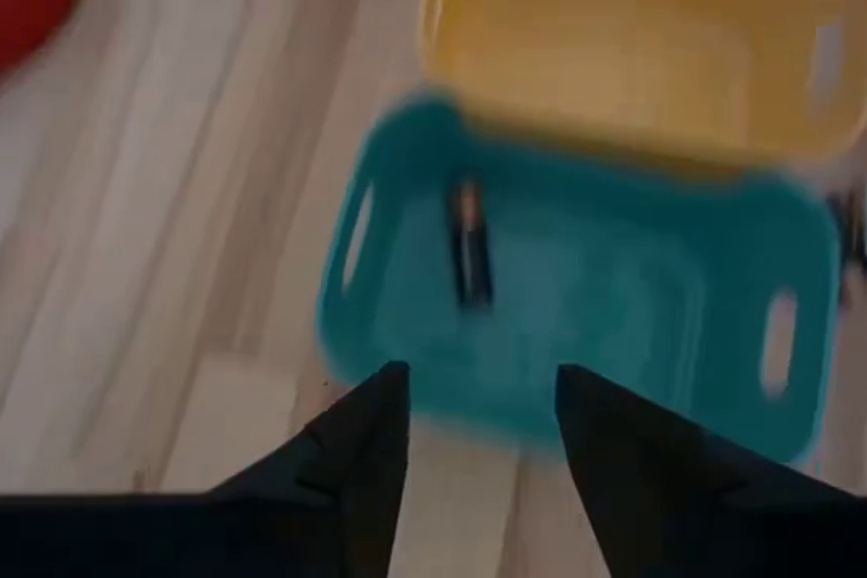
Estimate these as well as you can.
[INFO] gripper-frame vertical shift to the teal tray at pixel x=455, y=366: down: 4 cm
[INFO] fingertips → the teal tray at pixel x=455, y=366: 10 cm
